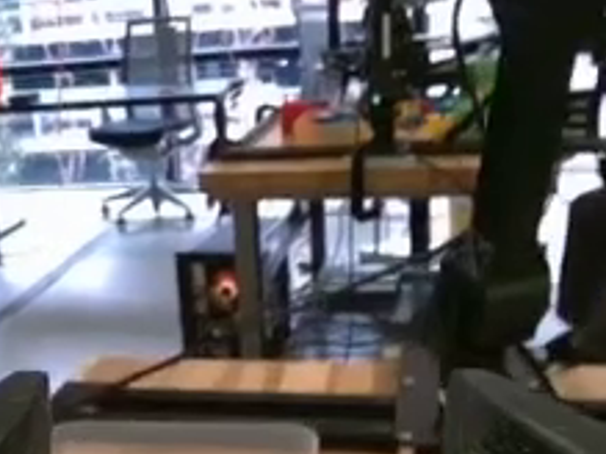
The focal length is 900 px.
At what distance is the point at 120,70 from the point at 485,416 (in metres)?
4.844

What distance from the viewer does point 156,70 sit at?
15.304 feet

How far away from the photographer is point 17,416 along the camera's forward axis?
87 millimetres

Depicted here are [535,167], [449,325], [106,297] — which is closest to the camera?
[535,167]

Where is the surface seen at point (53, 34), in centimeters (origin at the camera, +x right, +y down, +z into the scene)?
(-138.1, -106.4, 485.7)

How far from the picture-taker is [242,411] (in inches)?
31.97

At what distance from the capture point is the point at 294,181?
6.571 ft

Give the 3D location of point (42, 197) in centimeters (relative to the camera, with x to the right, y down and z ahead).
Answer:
(-148.6, -16.6, 498.0)

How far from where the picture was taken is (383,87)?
2.129 meters

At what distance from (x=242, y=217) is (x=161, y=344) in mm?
1287

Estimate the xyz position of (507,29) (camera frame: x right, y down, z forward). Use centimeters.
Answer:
(13.1, -12.9, 61.5)

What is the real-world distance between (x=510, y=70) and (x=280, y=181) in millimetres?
1395

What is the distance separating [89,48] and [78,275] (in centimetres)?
144.1

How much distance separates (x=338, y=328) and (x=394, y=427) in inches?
83.38

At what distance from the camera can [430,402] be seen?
77.5cm

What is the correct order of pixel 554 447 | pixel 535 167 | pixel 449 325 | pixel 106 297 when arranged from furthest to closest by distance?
pixel 106 297 → pixel 449 325 → pixel 535 167 → pixel 554 447

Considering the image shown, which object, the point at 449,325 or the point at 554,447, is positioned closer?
the point at 554,447

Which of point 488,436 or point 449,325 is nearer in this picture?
point 488,436

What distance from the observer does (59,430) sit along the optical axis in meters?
0.769

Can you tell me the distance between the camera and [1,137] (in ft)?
16.314

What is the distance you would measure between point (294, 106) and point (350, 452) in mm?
1795

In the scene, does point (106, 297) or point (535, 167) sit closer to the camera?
point (535, 167)

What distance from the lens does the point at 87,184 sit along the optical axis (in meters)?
4.977
